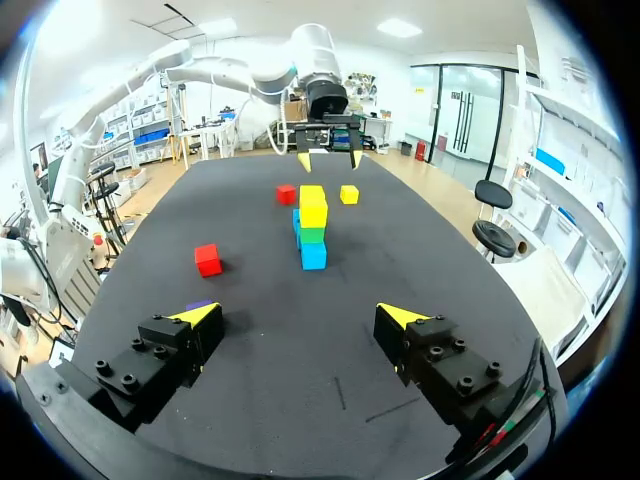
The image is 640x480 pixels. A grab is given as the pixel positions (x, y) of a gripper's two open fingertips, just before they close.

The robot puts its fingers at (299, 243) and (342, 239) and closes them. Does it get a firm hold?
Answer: No

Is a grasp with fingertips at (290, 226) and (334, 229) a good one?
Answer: Yes

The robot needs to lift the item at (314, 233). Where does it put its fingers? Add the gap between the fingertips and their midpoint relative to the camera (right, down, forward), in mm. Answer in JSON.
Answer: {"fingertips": [[291, 218], [331, 217]], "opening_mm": 52, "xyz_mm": [7, -19, 275]}

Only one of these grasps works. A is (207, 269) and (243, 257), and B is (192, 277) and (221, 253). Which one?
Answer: B

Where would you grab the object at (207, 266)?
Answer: [[192, 269], [228, 261]]

